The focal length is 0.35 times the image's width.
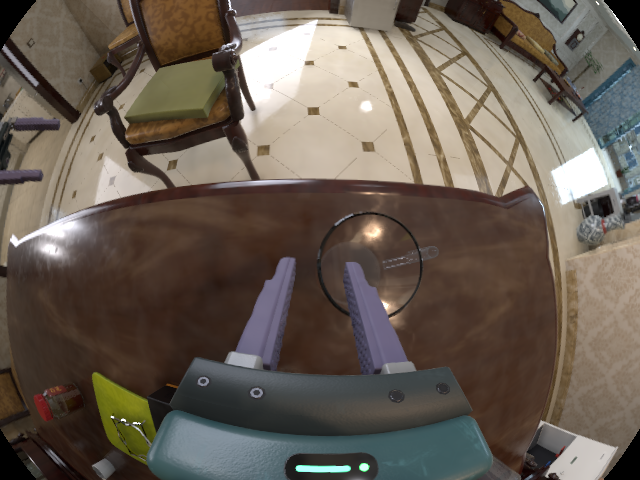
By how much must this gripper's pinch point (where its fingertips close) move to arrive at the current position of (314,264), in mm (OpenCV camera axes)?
(-6, 7, 102)

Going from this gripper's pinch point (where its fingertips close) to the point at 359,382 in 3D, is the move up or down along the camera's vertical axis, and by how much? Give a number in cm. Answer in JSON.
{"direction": "down", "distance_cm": 1.7}

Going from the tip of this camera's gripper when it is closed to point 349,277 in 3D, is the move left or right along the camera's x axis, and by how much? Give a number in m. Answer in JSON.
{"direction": "right", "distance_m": 0.019}

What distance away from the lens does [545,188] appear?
127.7 cm

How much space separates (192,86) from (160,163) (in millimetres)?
777

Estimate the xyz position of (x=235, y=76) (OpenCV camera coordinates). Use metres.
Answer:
(-0.277, -0.535, 0.560)

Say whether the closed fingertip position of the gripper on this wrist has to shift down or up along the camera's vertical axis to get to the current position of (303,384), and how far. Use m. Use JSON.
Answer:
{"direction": "down", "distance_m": 0.016}

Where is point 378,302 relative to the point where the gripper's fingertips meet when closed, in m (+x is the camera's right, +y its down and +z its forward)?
(0.031, 0.010, -0.055)

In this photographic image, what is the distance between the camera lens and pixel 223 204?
0.279 metres

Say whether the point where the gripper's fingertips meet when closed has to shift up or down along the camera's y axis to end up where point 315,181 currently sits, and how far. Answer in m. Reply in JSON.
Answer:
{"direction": "up", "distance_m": 0.101}

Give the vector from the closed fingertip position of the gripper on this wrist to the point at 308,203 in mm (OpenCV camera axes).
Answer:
(-15, -69, 117)

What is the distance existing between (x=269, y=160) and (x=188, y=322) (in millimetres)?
1062

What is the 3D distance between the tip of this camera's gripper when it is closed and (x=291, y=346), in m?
0.136

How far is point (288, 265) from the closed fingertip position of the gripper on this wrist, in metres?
0.028

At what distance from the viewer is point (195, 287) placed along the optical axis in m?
0.254

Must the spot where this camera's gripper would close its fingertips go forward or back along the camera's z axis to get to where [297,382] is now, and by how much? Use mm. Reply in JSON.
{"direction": "back", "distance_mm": 115}

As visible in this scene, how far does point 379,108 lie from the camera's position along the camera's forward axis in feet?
4.188

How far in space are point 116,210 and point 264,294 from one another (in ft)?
1.195

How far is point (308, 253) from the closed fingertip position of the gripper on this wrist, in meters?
0.105

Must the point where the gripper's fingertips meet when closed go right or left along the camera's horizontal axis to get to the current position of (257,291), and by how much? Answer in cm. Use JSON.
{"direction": "left", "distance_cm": 7.5}
